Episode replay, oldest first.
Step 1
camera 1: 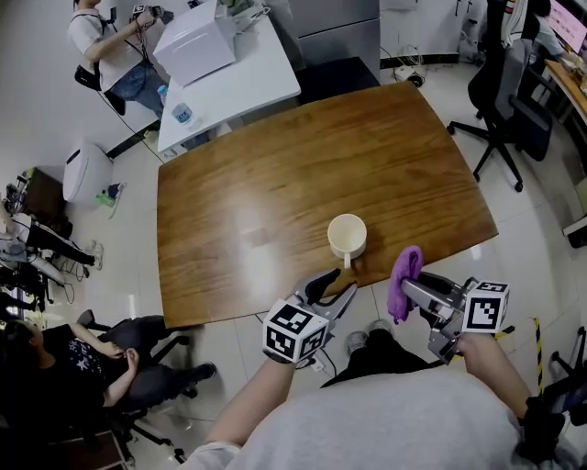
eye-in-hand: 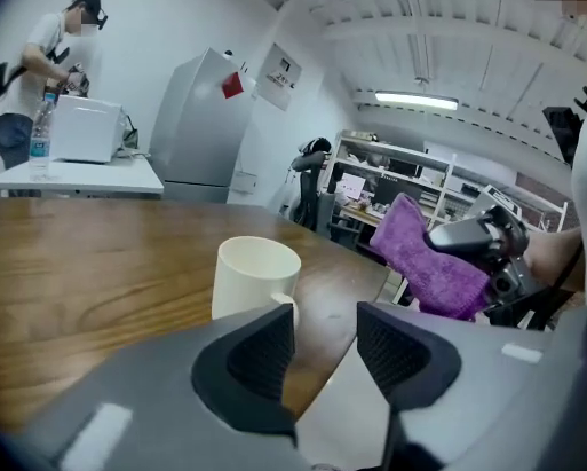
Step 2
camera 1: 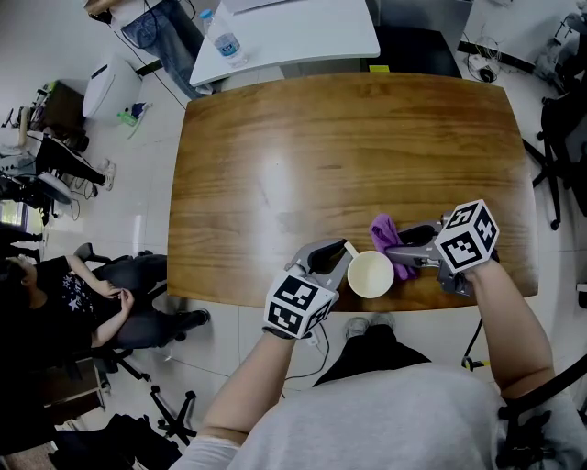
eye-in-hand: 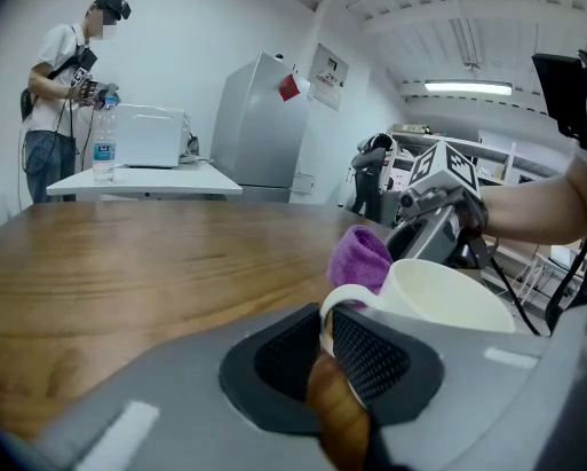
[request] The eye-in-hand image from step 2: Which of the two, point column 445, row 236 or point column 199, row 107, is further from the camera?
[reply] point column 199, row 107
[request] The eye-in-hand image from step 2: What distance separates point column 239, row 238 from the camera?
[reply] 0.31 m
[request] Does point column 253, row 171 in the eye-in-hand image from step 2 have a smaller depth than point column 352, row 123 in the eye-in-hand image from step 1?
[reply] yes
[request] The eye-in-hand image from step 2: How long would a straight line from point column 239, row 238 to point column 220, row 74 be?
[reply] 1.74 m
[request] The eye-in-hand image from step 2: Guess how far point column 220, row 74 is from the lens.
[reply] 1.14 m
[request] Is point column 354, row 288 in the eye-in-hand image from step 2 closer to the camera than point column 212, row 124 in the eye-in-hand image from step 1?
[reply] yes
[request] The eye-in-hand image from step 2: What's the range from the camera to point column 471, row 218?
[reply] 0.13 m
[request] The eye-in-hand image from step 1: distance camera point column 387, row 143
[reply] 2.45 m
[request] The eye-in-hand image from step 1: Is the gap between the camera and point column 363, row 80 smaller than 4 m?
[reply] yes
